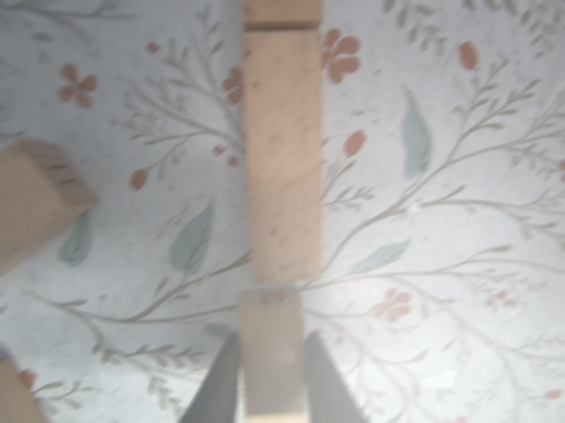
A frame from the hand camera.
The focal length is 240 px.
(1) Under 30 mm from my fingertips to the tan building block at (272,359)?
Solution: Yes.
